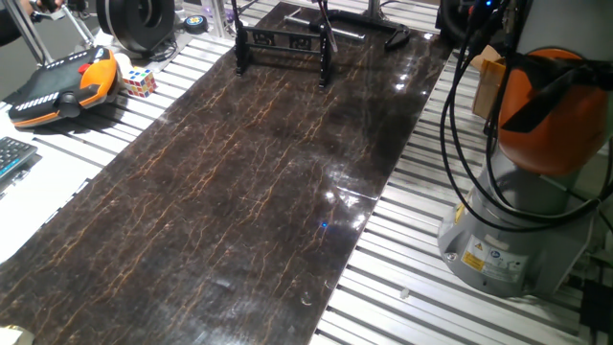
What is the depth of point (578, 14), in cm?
43.8
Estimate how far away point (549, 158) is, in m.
0.496
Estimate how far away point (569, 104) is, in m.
0.464
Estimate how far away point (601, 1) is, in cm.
42.3
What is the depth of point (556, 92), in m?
0.468
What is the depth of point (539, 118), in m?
0.484
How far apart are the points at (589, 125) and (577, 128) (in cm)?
1.2
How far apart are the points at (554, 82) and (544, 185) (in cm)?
12.5
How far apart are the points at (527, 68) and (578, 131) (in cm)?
8.6
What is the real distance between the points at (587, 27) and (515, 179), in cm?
18.8
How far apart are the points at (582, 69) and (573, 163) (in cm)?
10.4
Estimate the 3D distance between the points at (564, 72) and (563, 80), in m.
0.009
